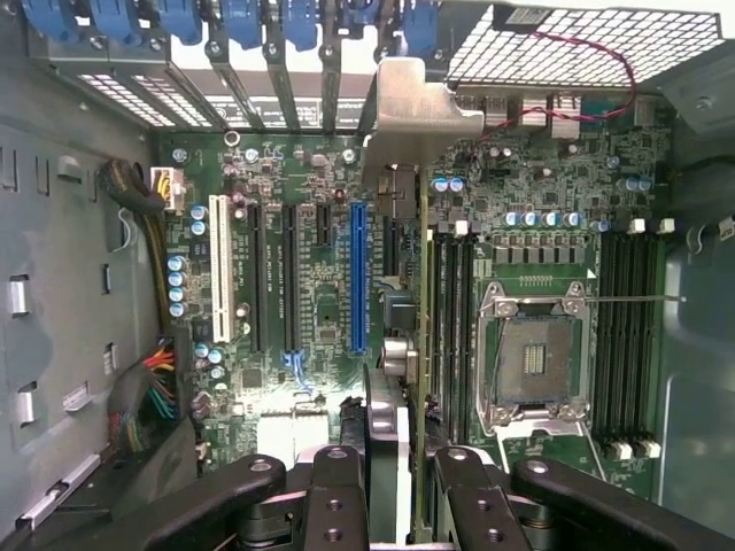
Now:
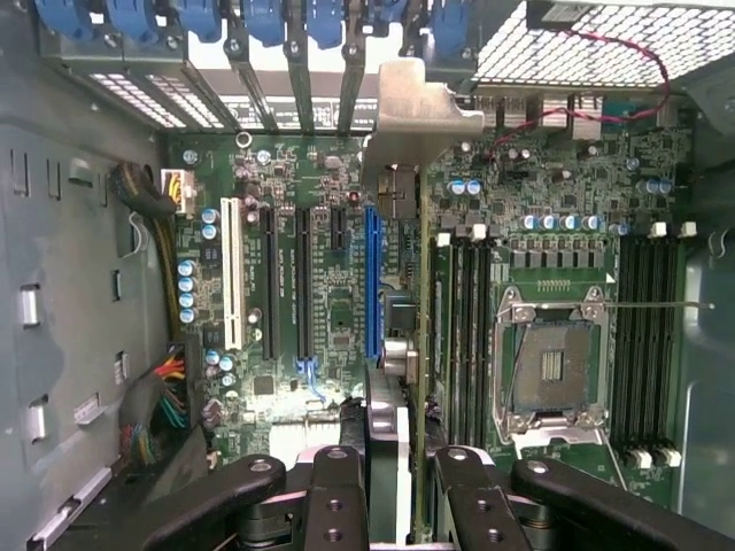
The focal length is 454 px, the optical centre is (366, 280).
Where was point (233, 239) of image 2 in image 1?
[222, 235]
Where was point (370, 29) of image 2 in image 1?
[345, 31]
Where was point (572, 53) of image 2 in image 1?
[545, 54]
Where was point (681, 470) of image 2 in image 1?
[661, 461]
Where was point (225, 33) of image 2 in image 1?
[206, 36]
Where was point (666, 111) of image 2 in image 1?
[643, 111]
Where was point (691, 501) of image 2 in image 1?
[672, 491]
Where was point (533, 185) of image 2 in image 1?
[515, 183]
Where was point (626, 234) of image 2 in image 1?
[606, 231]
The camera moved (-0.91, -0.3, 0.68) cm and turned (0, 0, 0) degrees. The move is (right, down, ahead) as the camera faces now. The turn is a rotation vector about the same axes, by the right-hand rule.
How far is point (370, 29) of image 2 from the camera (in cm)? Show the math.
In image 1: (345, 31)
Lens distortion: small
Corrected for the turn = (345, 31) rotated by (0, 0, 0) degrees = (345, 31)
Disparity in x = 345 - 370 = -25 px
Pixels from centre = 345 - 366 = -21 px
Depth = (focal length * move right - pixels from centre * move ahead) / disparity = (454 * (-0.91) - (-21) * 0.68) / (-25) = (-413.14 - (-14.28)) / (-25) = -398.86 / (-25) = 16.0 cm
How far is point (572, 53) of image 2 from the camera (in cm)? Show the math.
In image 1: (545, 54)
Lens distortion: small
Corrected for the turn = (545, 54) rotated by (0, 0, 0) degrees = (545, 54)
Disparity in x = 545 - 572 = -27 px
Pixels from centre = 545 - 366 = 179 px
Depth = (focal length * move right - pixels from centre * move ahead) / disparity = (454 * (-0.91) - 179 * 0.68) / (-27) = (-413.14 - 121.72) / (-27) = -534.86 / (-27) = 19.8 cm
